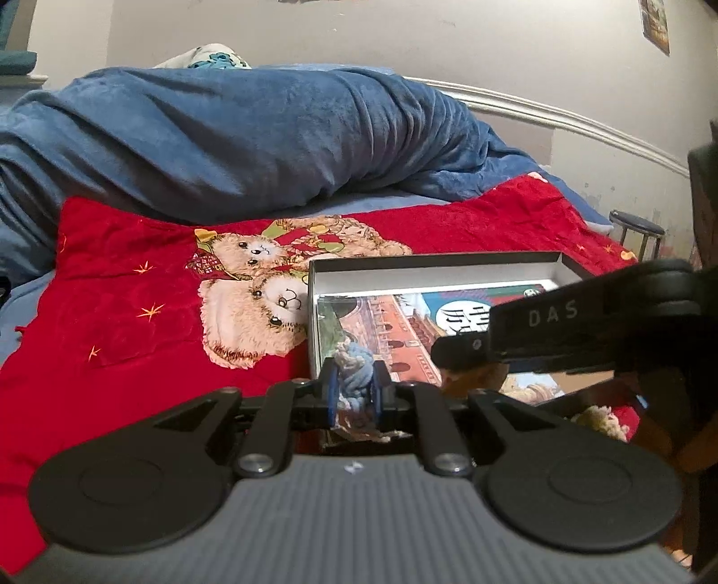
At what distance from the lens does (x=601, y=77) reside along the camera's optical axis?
1018mm

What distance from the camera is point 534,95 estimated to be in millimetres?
1069

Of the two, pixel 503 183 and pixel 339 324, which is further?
pixel 503 183

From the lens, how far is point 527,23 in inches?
36.11

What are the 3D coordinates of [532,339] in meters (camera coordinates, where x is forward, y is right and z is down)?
(0.111, 0.066, 0.020)

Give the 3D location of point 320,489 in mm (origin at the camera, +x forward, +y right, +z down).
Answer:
(53, -6, 37)

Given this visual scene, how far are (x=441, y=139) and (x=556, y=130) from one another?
0.841 metres

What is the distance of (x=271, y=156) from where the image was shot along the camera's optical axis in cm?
51.9

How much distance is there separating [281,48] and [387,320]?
3.586ft

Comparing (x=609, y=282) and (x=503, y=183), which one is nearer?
(x=609, y=282)

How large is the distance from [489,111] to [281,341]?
4.032 feet

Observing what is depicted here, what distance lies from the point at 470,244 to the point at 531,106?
1.036m

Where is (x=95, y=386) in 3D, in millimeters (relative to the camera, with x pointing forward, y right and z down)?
(195, -204, 79)

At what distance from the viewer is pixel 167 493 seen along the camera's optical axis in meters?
0.045

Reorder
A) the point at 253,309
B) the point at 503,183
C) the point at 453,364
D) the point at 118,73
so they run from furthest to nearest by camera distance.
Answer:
the point at 503,183
the point at 118,73
the point at 253,309
the point at 453,364

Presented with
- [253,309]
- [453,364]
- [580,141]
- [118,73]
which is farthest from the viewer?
[580,141]

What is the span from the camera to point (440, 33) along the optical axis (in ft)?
3.106

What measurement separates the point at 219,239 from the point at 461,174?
0.592m

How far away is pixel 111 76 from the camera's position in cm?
38.4

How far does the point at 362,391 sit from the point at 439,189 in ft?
2.376

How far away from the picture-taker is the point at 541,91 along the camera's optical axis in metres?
1.059

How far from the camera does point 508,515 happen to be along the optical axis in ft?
0.136

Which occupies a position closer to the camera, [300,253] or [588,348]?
[588,348]
